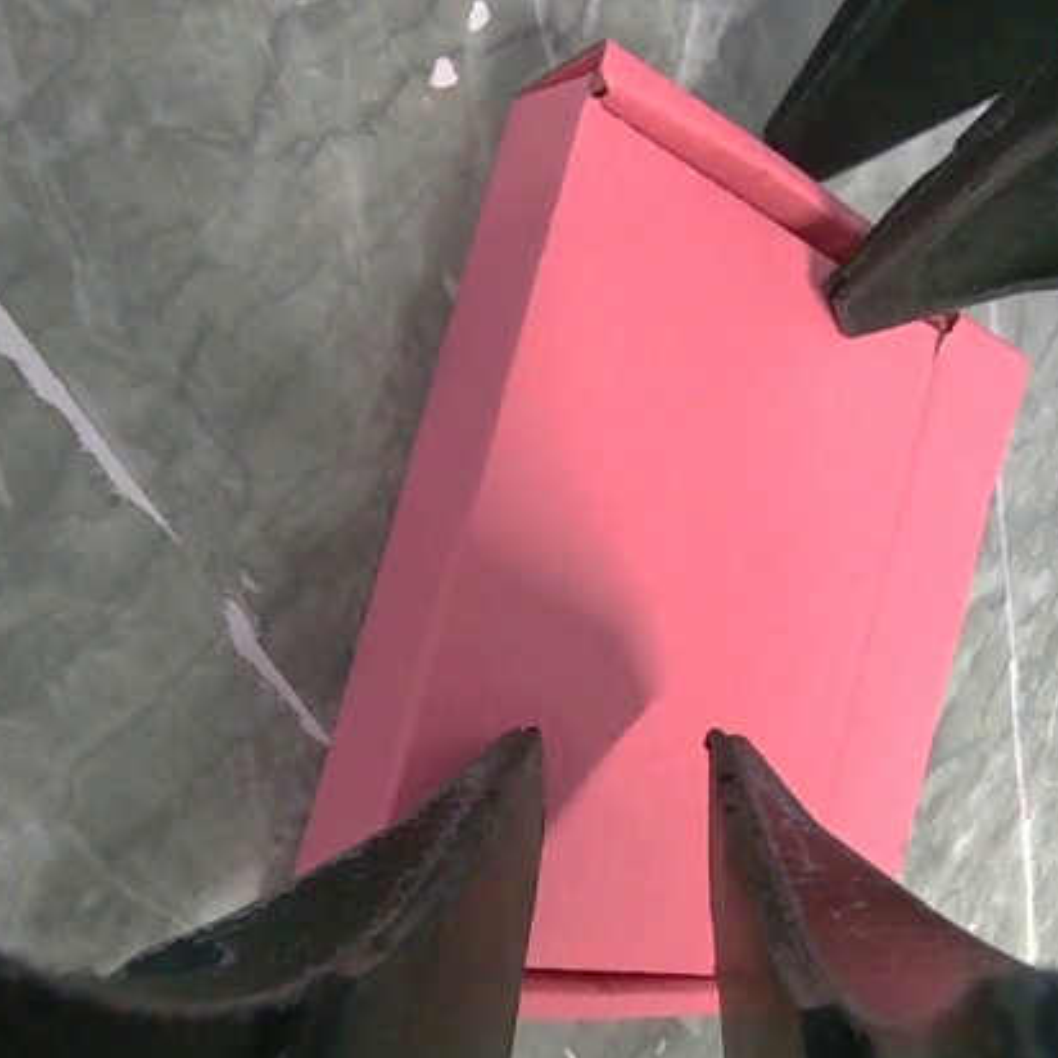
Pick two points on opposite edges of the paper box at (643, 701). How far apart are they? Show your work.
Actual size ≈ 12.7 cm
Opposite edges: (555, 1012), (795, 170)
Size in pixels = √((795 - 555)² + (1012 - 170)²) = 876 px
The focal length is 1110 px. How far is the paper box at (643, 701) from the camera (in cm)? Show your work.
Depth = focal length · actual size / size in pixels = 1110 · 12.7 / 876 = 16.1 cm
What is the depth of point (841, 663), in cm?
18.5
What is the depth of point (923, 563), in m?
0.19
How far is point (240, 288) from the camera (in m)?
0.14
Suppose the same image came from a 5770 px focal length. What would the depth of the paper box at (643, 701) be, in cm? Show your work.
Depth = focal length · actual size / size in pixels = 5770 · 12.7 / 876 = 83.7 cm
